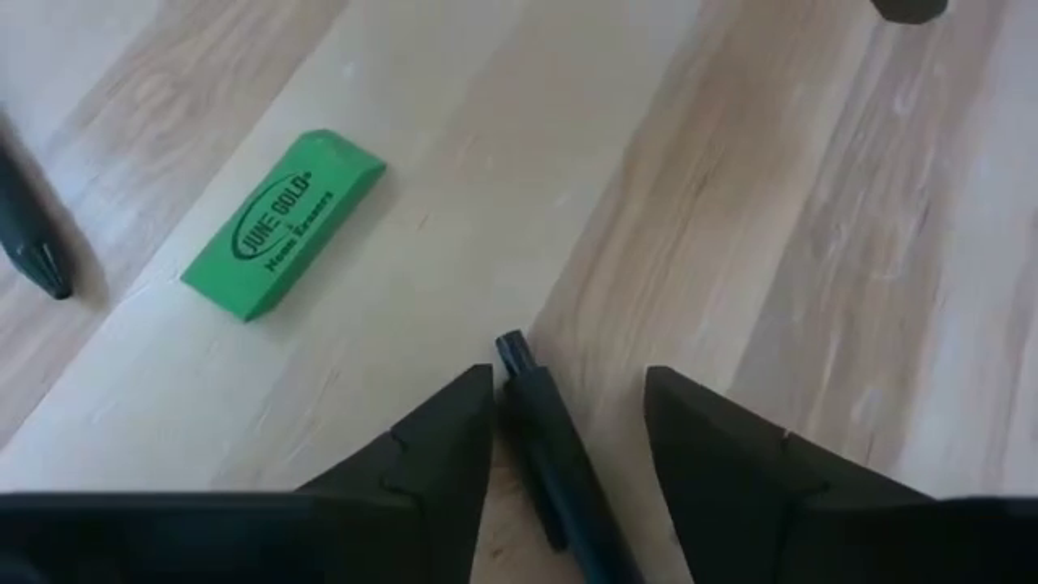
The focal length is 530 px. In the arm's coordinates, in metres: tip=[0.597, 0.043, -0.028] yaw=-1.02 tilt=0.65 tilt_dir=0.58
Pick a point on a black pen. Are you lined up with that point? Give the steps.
Black pen: at (557, 455)
Spot straight below the gripper: (571, 385)
Gap right in the image ≈ -0.004 m
Gap up in the image ≈ -0.014 m
Image right, in the arm's axes = (cos(yaw), sin(yaw)) = (cos(-1.02), sin(-1.02)) = (0.523, -0.852)
Image up, in the arm's axes = (-sin(yaw), cos(yaw)) = (0.852, 0.523)
Move = gap right × image right + gap up × image up = -0.004 × (0.523, -0.852) + (-0.014) × (0.852, 0.523) = (-0.014, -0.004) m
Target = tip + move = (0.597, 0.043) + (-0.014, -0.004) = (0.583, 0.039) m
Distance to move = √((-0.014)² + (-0.004)²) = 0.015 m
Lined up (within 0.02 m)? 0.015 < 0.02, so yes
